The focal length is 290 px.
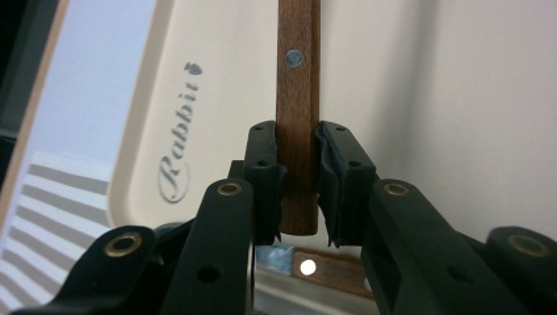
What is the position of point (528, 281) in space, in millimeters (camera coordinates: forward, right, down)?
(53, 46, 23)

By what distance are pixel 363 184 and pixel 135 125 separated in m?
0.195

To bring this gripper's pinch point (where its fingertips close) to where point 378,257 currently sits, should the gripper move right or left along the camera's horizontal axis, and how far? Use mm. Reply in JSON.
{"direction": "right", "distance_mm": 17}

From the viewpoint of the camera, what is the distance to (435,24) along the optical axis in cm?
12.9

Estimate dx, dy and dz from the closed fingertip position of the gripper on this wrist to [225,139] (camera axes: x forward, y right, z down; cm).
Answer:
(6.5, -4.3, -1.3)

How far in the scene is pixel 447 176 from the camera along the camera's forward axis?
4.50 inches

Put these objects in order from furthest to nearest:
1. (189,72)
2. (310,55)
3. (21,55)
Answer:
(21,55)
(189,72)
(310,55)

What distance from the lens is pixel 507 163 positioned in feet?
0.346

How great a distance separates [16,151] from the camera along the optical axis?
0.371m

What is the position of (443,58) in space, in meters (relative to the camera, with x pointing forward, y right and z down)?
(0.124, 0.072, -0.043)

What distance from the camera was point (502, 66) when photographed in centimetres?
11.2

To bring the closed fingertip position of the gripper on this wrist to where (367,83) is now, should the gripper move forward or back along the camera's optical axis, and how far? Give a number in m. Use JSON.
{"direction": "forward", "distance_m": 0.027}

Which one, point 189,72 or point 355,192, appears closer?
point 355,192

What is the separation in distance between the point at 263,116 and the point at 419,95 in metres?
0.082

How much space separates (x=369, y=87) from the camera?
5.43 inches

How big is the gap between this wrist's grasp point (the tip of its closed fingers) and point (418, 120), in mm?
56

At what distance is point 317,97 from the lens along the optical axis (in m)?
0.111

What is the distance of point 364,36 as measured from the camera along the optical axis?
0.145m

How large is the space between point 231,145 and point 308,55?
83mm

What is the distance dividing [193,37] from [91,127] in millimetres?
139

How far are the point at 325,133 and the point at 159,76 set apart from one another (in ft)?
0.571

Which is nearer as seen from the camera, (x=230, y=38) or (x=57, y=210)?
(x=230, y=38)

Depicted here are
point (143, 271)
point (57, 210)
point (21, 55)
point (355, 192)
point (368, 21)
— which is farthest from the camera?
point (21, 55)

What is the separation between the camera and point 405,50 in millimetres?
133

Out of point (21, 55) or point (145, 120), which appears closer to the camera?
point (145, 120)

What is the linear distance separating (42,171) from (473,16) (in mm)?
384

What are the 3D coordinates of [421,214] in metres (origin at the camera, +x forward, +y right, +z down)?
(0.066, 0.033, 0.013)
